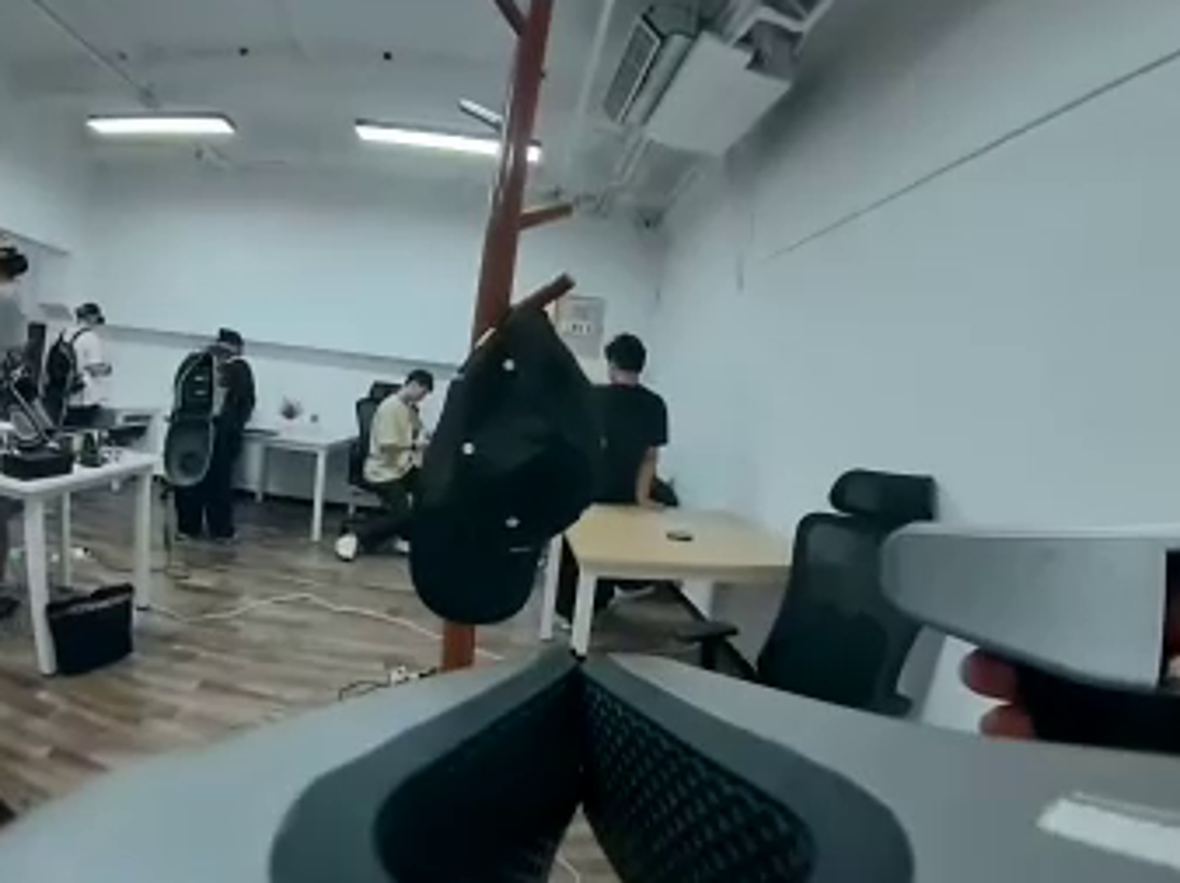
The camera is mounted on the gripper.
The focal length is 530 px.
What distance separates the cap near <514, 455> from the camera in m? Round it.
About 0.4 m.
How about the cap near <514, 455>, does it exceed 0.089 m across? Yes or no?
Yes.
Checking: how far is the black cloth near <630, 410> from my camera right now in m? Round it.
I'd say 2.6 m.
